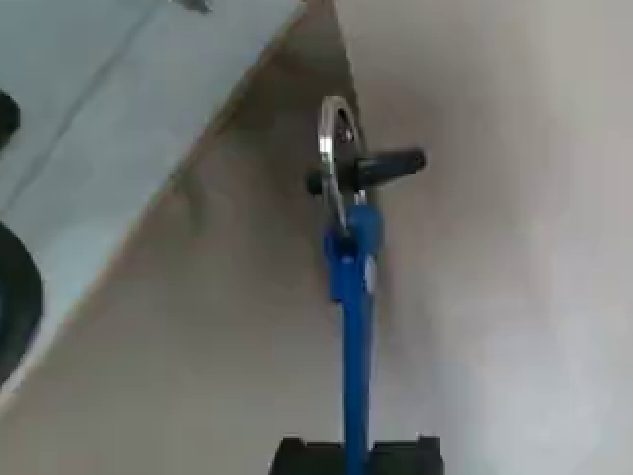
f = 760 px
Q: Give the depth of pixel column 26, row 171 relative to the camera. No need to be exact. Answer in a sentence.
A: In this image, the depth of pixel column 26, row 171 is roughly 19 cm.
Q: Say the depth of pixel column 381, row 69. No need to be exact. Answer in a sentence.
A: From the lens, pixel column 381, row 69 is about 29 cm away.
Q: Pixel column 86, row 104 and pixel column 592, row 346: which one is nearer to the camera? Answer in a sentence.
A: Looking at pixel column 86, row 104 and pixel column 592, row 346, the camera sits closer to pixel column 86, row 104.
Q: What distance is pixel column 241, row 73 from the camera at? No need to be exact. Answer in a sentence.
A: The distance between the lens and pixel column 241, row 73 is 28 cm.
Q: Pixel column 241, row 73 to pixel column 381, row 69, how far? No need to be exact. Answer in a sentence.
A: The straight-line distance between pixel column 241, row 73 and pixel column 381, row 69 is 5 cm.
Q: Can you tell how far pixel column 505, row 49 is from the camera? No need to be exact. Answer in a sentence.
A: The distance from the camera to pixel column 505, row 49 is 28 cm.
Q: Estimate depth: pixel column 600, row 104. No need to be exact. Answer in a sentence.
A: The image puts pixel column 600, row 104 at a depth of 27 cm.
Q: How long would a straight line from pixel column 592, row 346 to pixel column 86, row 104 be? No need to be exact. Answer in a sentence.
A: As the crow flies, pixel column 592, row 346 to pixel column 86, row 104 is 20 cm.
